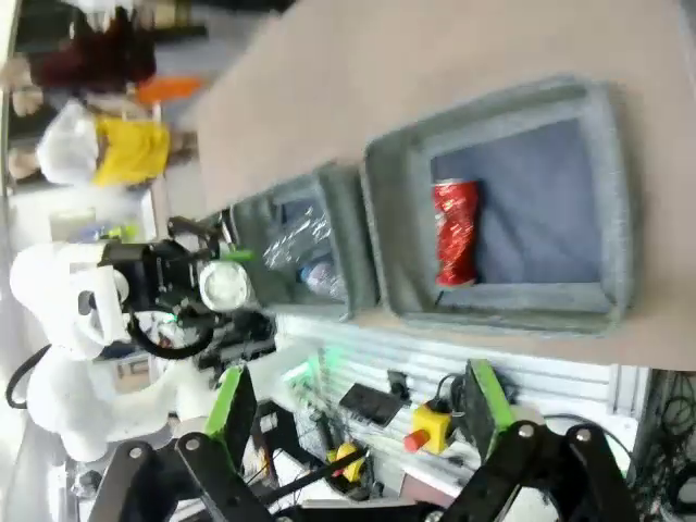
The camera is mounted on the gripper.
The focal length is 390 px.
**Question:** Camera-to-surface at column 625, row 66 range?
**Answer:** approx. 26.6 cm

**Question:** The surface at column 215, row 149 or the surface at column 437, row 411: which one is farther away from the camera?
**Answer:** the surface at column 215, row 149

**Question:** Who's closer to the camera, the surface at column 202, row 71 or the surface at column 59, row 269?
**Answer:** the surface at column 59, row 269

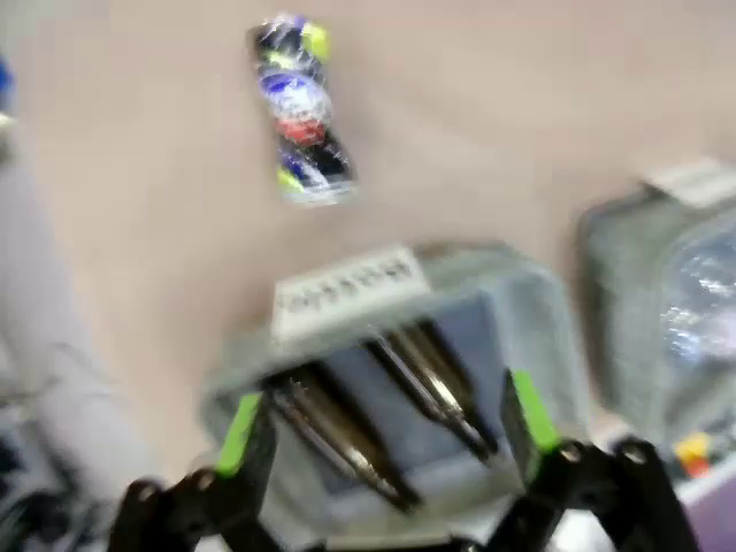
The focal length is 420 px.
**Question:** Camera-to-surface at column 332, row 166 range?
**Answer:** approx. 27.7 cm

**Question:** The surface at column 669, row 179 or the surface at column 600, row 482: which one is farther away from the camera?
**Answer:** the surface at column 669, row 179

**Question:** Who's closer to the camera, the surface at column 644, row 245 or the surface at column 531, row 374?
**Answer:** the surface at column 644, row 245

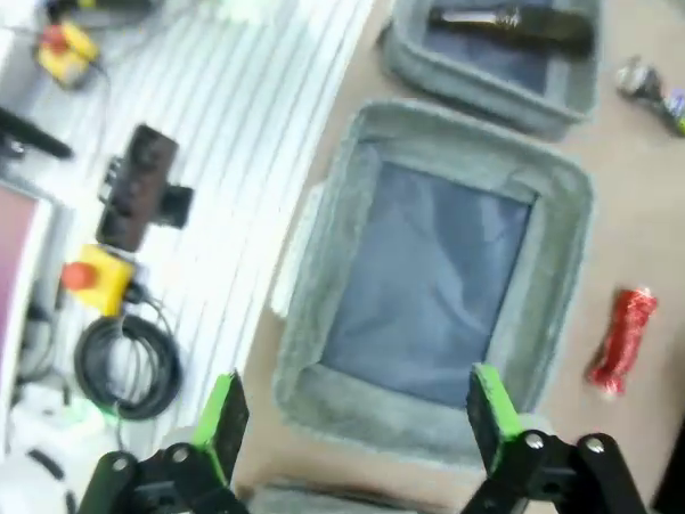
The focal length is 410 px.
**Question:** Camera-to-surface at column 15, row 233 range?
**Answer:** approx. 46.4 cm

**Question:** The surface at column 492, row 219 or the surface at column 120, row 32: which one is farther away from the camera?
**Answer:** the surface at column 120, row 32

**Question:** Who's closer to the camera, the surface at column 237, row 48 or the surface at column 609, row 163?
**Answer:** the surface at column 609, row 163

